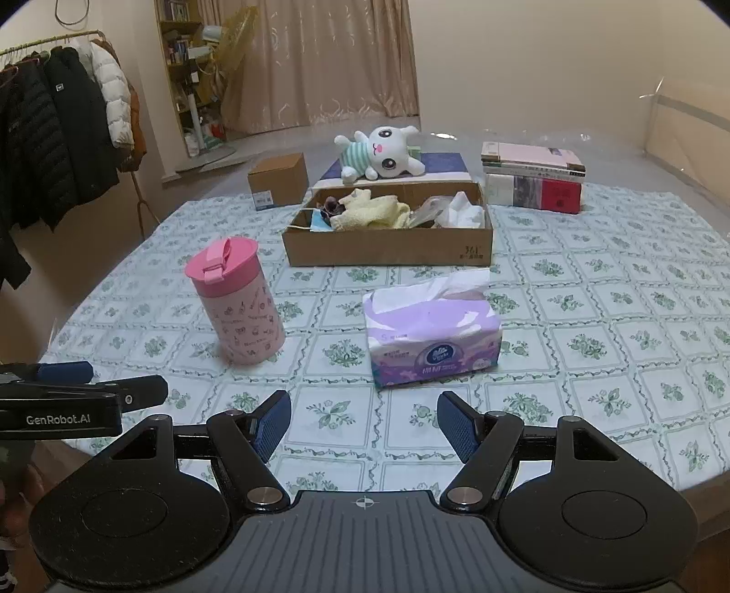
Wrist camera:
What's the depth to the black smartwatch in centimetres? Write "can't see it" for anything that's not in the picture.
can't see it

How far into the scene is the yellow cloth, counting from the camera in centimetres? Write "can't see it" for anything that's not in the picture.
51.2 centimeters

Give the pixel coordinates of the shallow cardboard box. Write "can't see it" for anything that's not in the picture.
(388, 249)

